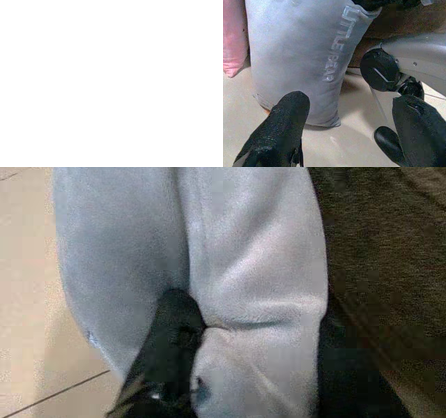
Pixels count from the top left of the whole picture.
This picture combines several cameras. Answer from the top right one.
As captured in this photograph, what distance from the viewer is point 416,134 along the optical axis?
76mm

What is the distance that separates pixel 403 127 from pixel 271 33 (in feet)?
0.999

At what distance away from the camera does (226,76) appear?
0.592m

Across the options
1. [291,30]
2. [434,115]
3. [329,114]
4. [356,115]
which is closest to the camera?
[434,115]

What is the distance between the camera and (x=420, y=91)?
0.355 m

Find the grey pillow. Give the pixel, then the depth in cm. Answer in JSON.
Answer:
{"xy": [303, 44], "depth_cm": 32.1}

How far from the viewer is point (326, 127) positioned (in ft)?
1.882

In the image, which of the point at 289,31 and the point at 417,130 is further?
the point at 289,31

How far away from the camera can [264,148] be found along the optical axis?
0.190 feet

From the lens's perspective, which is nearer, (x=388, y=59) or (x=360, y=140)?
(x=388, y=59)

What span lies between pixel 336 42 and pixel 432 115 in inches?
10.39

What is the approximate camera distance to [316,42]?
316mm

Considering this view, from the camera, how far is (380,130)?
593 mm

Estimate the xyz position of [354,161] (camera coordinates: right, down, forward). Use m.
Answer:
(0.062, 0.234, 0.531)

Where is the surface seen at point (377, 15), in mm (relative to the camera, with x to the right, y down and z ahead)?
(74, -118, 310)

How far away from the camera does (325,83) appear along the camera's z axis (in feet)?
1.268

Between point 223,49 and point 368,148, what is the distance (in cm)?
53.2

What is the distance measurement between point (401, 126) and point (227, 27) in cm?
51.6
